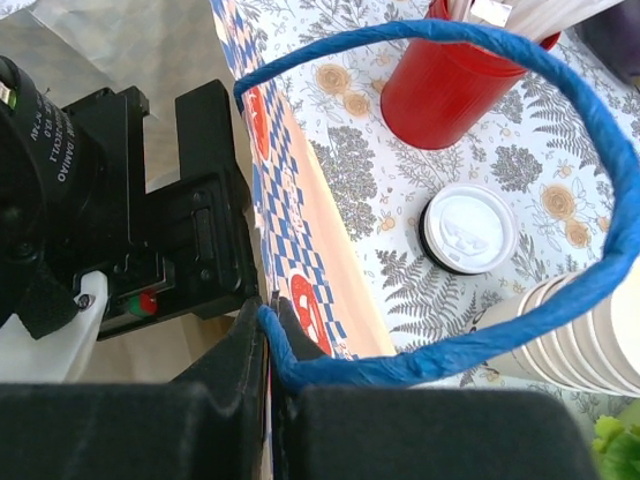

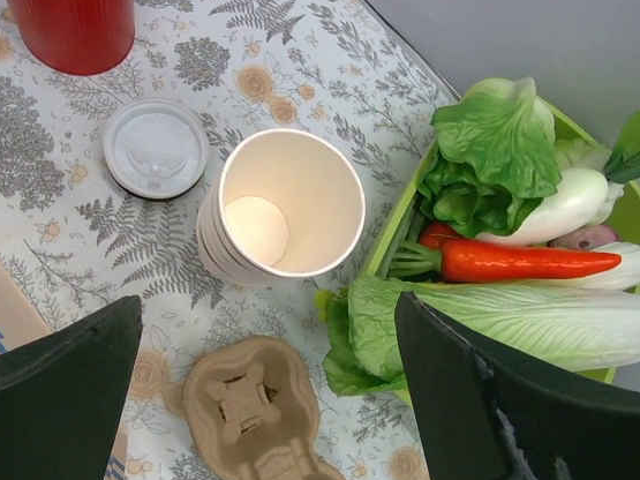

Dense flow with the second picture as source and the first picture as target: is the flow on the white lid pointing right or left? right
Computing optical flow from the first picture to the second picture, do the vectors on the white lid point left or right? left
